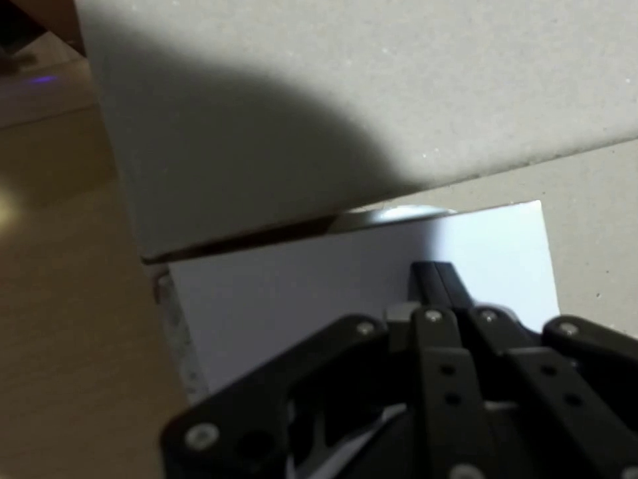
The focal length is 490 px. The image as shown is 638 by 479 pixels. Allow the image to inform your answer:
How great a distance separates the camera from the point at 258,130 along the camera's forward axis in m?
0.173

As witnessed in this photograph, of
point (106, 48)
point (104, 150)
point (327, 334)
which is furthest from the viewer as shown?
point (104, 150)

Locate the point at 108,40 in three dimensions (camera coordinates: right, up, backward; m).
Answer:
(-0.072, 0.068, -0.170)

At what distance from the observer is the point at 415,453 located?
82 mm

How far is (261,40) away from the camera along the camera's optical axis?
0.171 meters

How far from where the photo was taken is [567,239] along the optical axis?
0.930 ft

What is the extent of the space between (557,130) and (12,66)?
3.644 ft

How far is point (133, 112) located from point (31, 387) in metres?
0.196

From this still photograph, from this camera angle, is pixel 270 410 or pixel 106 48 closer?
pixel 270 410

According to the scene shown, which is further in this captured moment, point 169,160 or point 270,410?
point 169,160

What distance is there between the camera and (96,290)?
0.275m

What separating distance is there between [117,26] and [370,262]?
0.390 ft

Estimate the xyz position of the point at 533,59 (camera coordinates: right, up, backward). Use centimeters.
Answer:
(7.8, 6.6, -17.5)

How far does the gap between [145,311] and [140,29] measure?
0.160 m

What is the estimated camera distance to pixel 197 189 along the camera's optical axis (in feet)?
0.569

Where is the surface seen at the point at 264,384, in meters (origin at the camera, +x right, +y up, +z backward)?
(-0.011, -0.030, -0.099)

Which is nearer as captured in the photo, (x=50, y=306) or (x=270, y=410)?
(x=270, y=410)

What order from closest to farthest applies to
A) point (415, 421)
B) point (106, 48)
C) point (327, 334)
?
point (415, 421) → point (327, 334) → point (106, 48)

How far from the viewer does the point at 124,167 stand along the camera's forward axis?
0.172 metres

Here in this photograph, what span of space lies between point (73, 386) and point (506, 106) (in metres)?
0.270

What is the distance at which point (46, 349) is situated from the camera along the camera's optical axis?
0.280 metres

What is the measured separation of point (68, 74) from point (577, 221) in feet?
0.953

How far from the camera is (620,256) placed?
11.34 inches
